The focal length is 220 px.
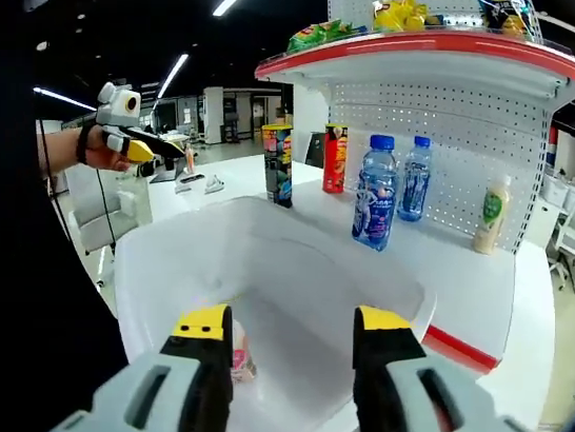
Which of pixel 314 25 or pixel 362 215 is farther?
pixel 314 25

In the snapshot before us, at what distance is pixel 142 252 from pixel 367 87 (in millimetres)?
715

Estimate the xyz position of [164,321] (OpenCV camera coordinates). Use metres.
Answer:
(-0.250, 0.219, 0.366)

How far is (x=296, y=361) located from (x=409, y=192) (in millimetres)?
439

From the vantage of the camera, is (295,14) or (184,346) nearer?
(184,346)

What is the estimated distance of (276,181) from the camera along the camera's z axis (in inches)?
20.60

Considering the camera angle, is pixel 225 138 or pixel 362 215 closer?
pixel 362 215

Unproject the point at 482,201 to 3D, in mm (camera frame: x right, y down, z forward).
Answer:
(476, -25, 385)

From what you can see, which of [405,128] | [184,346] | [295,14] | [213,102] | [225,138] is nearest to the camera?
[184,346]

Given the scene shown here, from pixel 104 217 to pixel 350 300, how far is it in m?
1.94

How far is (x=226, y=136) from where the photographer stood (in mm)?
6278

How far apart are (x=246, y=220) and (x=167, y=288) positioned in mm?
224

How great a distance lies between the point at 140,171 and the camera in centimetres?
474.7

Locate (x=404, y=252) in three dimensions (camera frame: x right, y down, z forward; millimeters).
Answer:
(224, 73, 381)

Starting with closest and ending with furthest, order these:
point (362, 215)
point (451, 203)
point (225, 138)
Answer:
point (362, 215) < point (451, 203) < point (225, 138)

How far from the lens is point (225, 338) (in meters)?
0.07

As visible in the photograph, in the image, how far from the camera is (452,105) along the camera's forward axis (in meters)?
0.38

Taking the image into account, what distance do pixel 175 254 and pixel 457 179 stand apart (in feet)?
2.19

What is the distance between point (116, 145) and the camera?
0.806 ft

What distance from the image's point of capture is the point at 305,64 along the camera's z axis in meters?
0.36

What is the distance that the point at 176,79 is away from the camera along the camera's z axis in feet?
16.21

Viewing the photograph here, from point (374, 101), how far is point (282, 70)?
1.004 feet

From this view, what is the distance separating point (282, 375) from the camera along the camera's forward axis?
0.32 meters
